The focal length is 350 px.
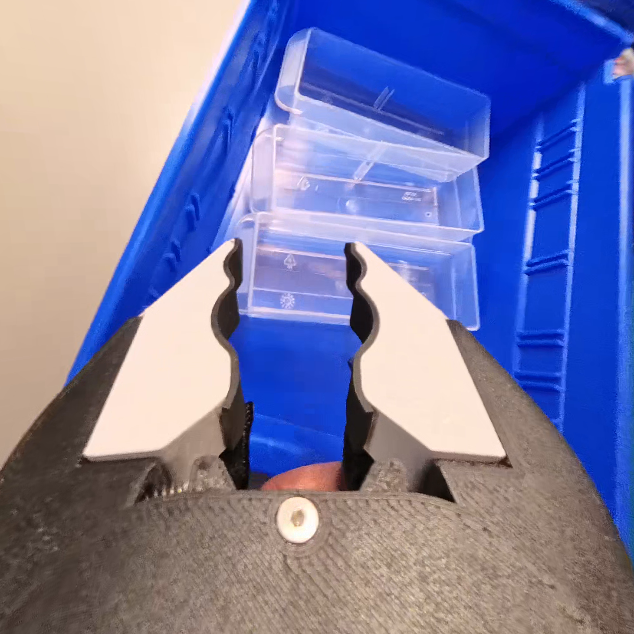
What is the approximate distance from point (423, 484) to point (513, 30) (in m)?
0.27

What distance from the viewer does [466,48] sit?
223 millimetres

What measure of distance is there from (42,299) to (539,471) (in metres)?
0.23

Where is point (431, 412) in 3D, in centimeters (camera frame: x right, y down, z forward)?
(2.3, 1.8, 7.5)

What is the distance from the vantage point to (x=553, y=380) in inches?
7.49

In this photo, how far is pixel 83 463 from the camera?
6.2 centimetres

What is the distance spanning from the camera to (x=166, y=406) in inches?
2.79

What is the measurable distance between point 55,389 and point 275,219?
15.6 cm

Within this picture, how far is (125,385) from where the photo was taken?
0.07 m

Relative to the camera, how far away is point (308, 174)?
238 mm

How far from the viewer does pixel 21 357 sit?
184 millimetres

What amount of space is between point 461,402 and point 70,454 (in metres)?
0.07

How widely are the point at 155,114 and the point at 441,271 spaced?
0.736ft

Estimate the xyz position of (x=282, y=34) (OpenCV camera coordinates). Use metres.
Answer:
(-0.022, -0.178, 0.200)

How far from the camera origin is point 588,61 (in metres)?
0.22

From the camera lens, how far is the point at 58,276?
0.19 metres

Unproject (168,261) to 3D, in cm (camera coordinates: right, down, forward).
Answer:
(-6.2, -2.4, 14.1)
